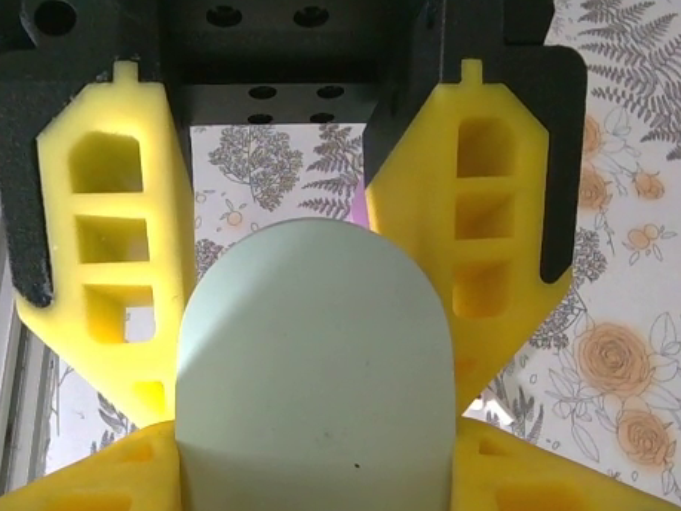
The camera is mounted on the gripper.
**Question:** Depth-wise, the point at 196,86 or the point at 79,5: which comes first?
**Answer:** The point at 79,5.

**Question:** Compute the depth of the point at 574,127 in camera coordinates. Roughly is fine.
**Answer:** Around 95mm.

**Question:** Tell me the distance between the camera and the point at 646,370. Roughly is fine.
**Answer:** Around 326mm.

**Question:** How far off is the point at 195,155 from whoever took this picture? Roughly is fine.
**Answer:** Around 367mm.

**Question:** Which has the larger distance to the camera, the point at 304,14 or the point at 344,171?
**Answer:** The point at 344,171.

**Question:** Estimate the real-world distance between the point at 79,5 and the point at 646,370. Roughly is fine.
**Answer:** Around 333mm.

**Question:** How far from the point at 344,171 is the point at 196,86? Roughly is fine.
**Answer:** Around 252mm.

